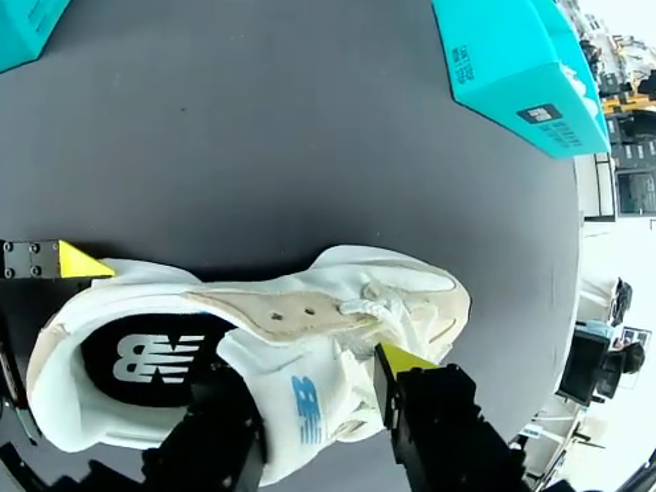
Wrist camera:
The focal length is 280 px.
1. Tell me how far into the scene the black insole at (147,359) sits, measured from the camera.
Approximately 12.4 cm.
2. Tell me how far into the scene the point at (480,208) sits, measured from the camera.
Approximately 29.0 cm.
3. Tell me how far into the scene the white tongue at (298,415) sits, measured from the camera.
Approximately 8.5 cm.
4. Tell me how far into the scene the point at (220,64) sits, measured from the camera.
Approximately 16.5 cm.
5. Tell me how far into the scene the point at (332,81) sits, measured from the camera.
Approximately 20.4 cm.
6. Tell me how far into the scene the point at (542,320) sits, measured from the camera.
Approximately 41.2 cm.
